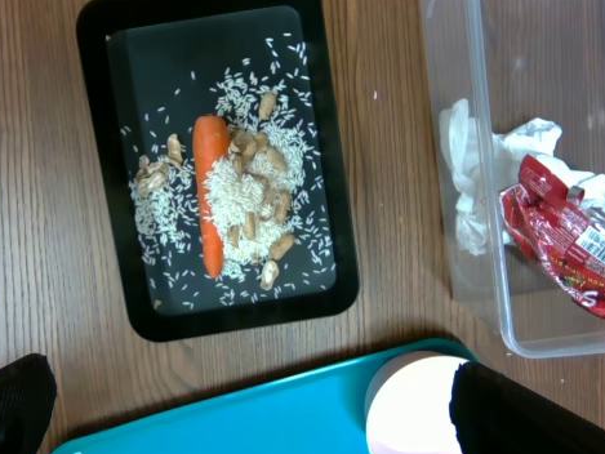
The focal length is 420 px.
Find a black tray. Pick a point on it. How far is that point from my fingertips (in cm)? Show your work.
Where the fingertips would meet: at (250, 379), depth ≈ 9.5 cm
Black tray: at (139, 62), depth ≈ 35.2 cm
Forward = object depth - fingertip depth = 35.2 - 9.5 = 25.7 cm
Right of the fingertips ≈ -9.6 cm
Down from the fingertips ≈ -17.6 cm
Distance = √(forward² + right² + down²) = √(25.7² + (-9.6)² + (-17.6)²) = 32.6 cm
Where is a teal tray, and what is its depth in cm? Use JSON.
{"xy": [292, 418], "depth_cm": 38.5}
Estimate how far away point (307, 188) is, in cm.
36.5
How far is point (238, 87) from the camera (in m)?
0.35
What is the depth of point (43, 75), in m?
0.35
